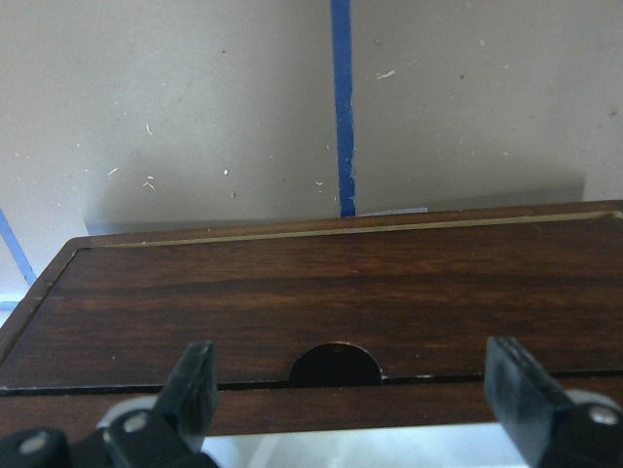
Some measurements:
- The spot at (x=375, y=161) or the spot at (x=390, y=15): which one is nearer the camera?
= spot at (x=390, y=15)
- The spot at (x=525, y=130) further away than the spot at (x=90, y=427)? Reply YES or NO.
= YES
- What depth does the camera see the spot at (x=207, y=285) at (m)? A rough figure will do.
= 0.25
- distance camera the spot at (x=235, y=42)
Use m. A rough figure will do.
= 0.24
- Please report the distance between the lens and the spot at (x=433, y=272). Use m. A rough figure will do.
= 0.24
